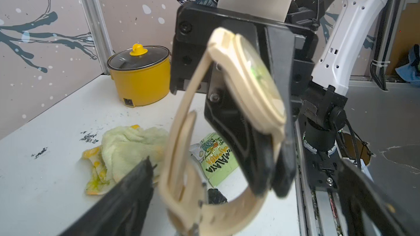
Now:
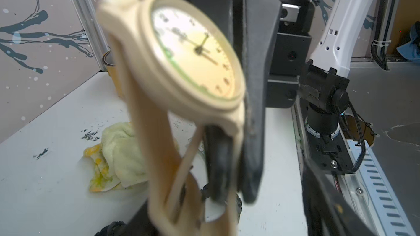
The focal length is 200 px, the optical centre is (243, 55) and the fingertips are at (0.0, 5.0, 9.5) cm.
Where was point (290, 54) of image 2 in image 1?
[297, 76]
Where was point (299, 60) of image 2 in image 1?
[303, 81]
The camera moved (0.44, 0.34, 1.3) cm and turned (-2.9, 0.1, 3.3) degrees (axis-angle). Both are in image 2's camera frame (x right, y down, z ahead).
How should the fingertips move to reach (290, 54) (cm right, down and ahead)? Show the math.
Same point in image 1: (297, 76)
Lens distortion: small
Without the rotation = (297, 76) rotated by (2.9, -0.1, -3.3) degrees = (297, 63)
Disparity in y = 63 − 54 = 9 px, too small to triangulate
Depth ≈ 13.3 cm
Right of the camera = (x − centre x) × depth ÷ focal length = (290 − 243) × 13.3 ÷ 200 = 3.1 cm
Down from the camera = (y − centre y) × depth ÷ focal length = (54 − 55) × 13.3 ÷ 200 = -0.1 cm
From the fingertips = (right, down, depth) − fingertips = (3.1, -0.1, 13.3) − (0.0, 5.0, 9.5) = (3.1, -5.1, 3.8) cm
If I closed now, would that point be between the fingertips? no
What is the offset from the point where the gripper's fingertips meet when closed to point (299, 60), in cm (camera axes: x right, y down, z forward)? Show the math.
Same point in image 1: (303, 81)
Lens distortion: small
Without the rotation = (303, 81) rotated by (2.9, -0.1, -3.3) degrees = (303, 67)
Disparity in y = 67 − 60 = 7 px, too small to triangulate
Depth ≈ 13.3 cm
Right of the camera = (x − centre x) × depth ÷ focal length = (299 − 243) × 13.3 ÷ 200 = 3.7 cm
Down from the camera = (y − centre y) × depth ÷ focal length = (60 − 55) × 13.3 ÷ 200 = 0.3 cm
From the fingertips = (right, down, depth) − fingertips = (3.7, 0.3, 13.3) − (0.0, 5.0, 9.5) = (3.7, -4.7, 3.8) cm
If I closed now, would that point be between the fingertips? no
